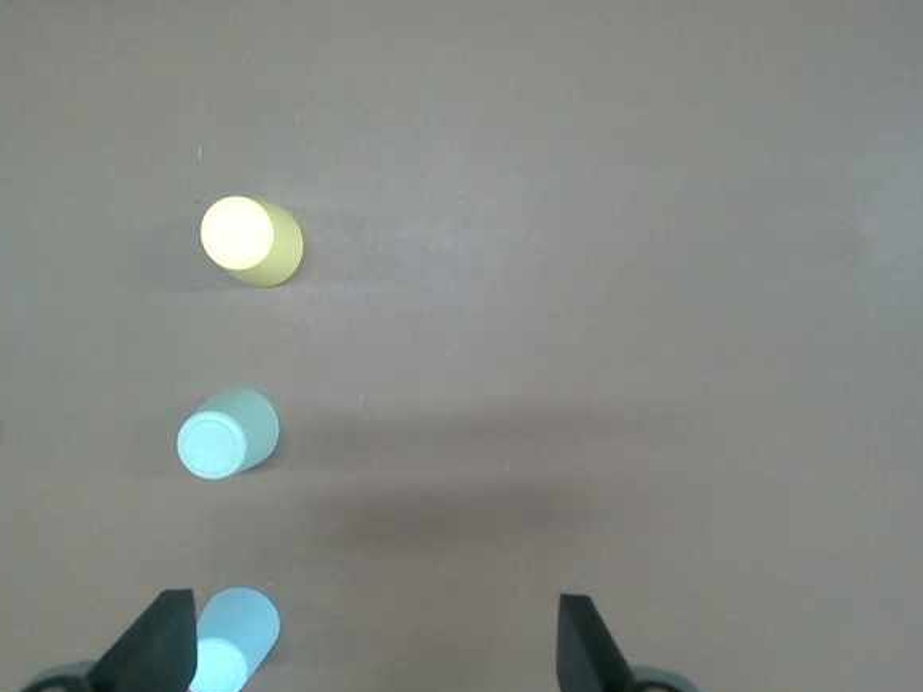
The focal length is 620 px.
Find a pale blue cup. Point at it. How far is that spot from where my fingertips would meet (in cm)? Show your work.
Where the fingertips would meet: pixel (383, 608), depth ≈ 16.4 cm
Pale blue cup: pixel (231, 436), depth ≈ 49.0 cm
Ahead = object depth - fingertip depth = 49.0 - 16.4 = 32.6 cm
Right of the fingertips ≈ -14.3 cm
Down from the fingertips ≈ -1.8 cm
Total distance = √(ahead² + right² + down²) = √(32.6² + (-14.3)² + (-1.8)²) = 35.6 cm
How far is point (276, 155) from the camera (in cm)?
54.7
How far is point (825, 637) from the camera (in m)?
0.608
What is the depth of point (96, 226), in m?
0.551
